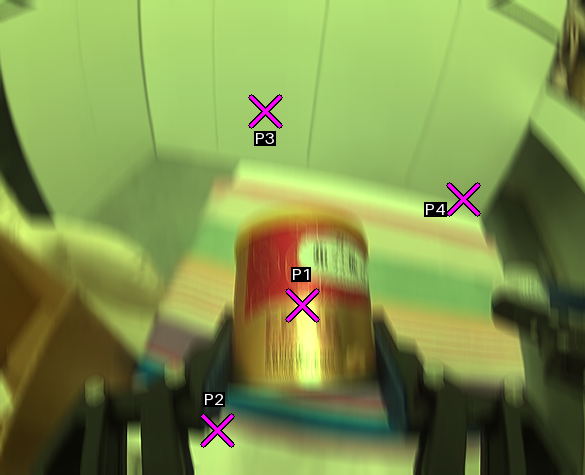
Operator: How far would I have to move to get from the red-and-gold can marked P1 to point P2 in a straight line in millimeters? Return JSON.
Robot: {"answer_mm": 269}
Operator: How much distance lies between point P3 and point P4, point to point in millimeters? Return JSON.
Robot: {"answer_mm": 1006}
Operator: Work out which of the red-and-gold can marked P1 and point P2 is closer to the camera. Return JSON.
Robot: {"answer": "red-and-gold can marked P1"}
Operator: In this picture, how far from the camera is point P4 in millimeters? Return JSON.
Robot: {"answer_mm": 1185}
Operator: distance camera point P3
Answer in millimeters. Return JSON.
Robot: {"answer_mm": 1182}
